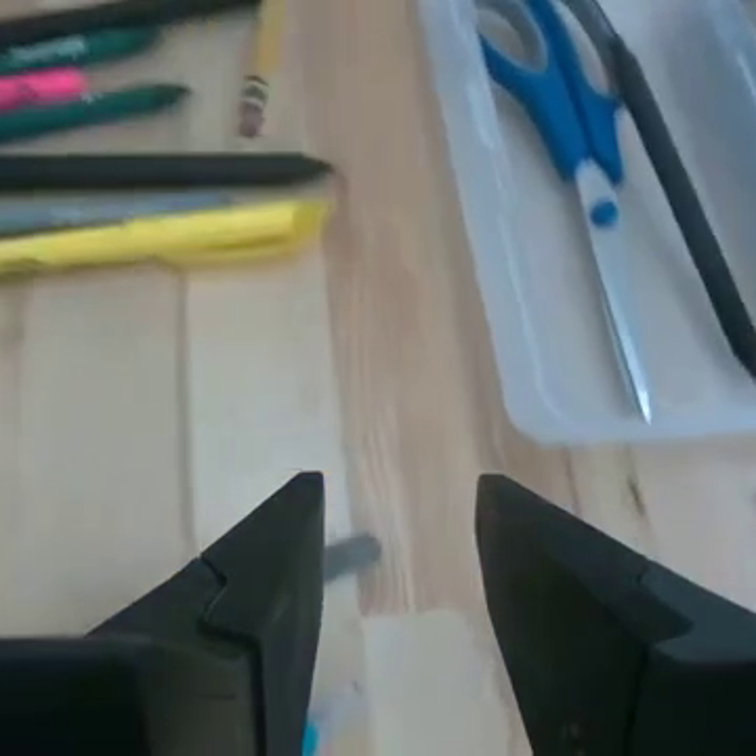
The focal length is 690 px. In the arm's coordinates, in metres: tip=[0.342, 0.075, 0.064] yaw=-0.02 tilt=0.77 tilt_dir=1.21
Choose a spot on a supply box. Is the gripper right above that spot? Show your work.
Supply box: at (652, 316)
Going straight down, the gripper lands at: (282, 555)
Offset right in the image ≈ 0.138 m
Offset up in the image ≈ 0.093 m
Image right, in the arm's axes = (cos(yaw), sin(yaw)) = (cos(-0.02), sin(-0.02)) = (1.000, -0.020)
Image up, in the arm's axes = (-sin(yaw), cos(yaw)) = (0.020, 1.000)
Move = offset right × image right + offset up × image up = 0.138 × (1.000, -0.020) + 0.093 × (0.020, 1.000) = (0.140, 0.090) m
Target = tip + move = (0.342, 0.075) + (0.140, 0.090) = (0.482, 0.165) m
Distance to move = √(0.140² + 0.090²) = 0.166 m
Lined up (within 0.02 m)? 0.166 ≥ 0.02, so no
